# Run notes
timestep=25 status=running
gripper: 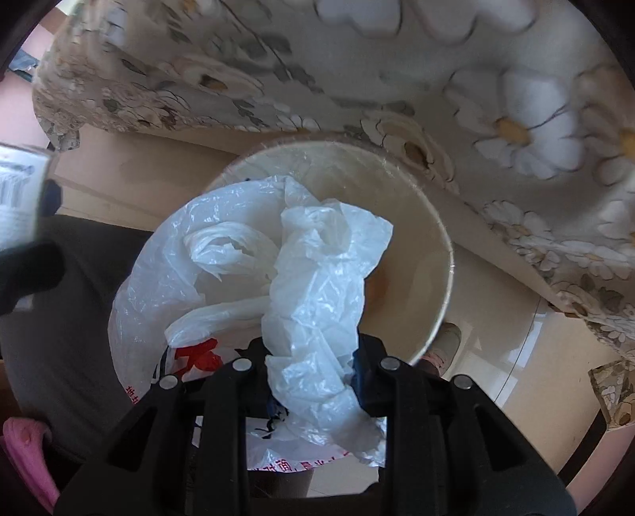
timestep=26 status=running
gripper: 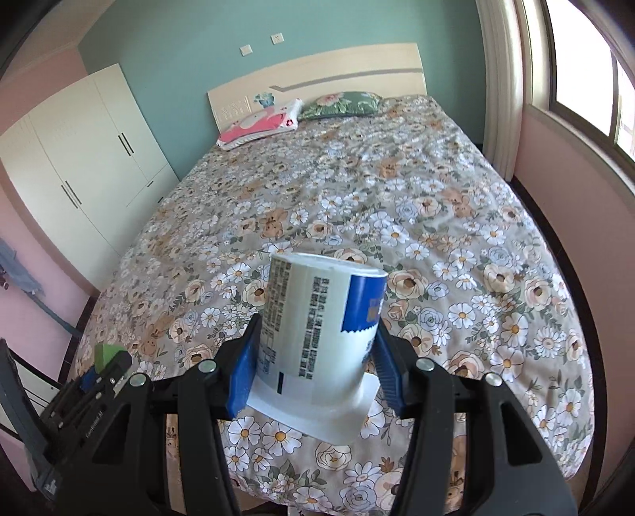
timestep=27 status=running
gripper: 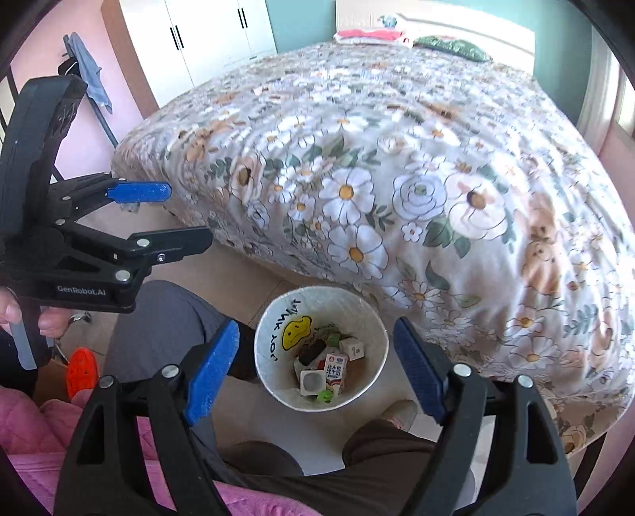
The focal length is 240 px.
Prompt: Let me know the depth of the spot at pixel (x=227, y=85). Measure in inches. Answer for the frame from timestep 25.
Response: 5.1 in.

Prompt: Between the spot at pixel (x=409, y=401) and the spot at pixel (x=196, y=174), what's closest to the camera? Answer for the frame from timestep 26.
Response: The spot at pixel (x=409, y=401).

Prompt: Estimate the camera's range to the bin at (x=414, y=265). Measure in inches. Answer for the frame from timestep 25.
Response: 9.9 in.

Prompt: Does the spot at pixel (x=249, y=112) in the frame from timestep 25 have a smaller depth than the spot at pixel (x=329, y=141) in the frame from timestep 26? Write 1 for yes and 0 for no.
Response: 1

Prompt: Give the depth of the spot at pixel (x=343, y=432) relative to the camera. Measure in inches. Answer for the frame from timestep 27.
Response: 21.3 in.

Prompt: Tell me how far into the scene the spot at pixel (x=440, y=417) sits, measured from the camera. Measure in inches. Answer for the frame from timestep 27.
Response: 2.4 in.

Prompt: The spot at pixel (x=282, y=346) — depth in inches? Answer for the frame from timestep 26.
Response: 3.1 in.

